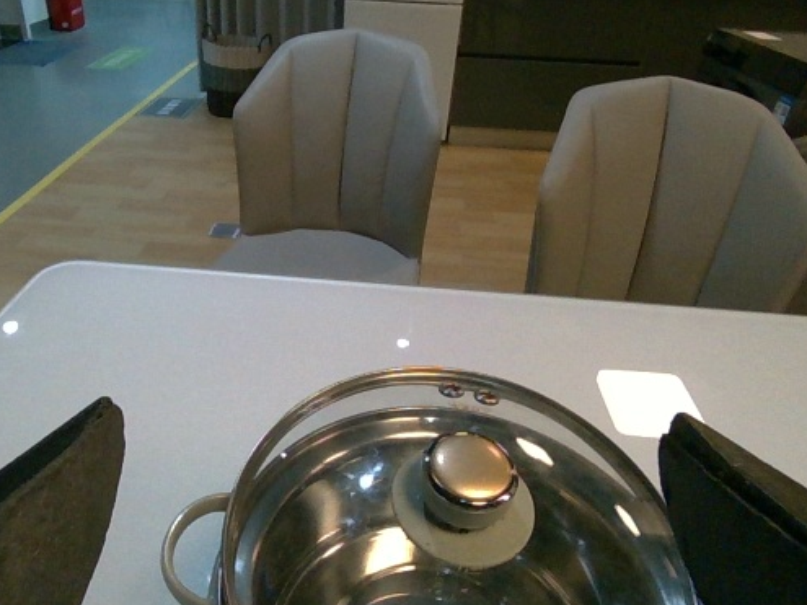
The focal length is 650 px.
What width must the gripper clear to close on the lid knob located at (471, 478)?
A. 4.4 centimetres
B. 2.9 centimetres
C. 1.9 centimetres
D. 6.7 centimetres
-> A
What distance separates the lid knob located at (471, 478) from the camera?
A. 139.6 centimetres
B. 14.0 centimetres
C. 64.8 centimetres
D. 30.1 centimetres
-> D
